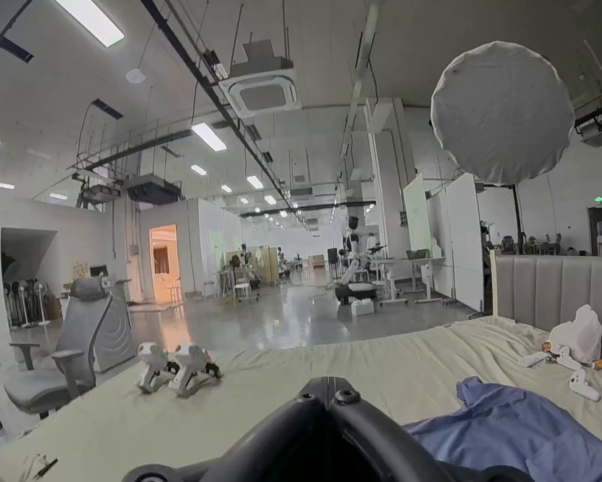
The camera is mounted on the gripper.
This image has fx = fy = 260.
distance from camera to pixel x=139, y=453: 0.41 m
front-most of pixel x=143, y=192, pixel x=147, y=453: pixel x=147, y=453
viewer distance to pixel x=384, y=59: 4.53 m
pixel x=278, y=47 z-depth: 4.33 m
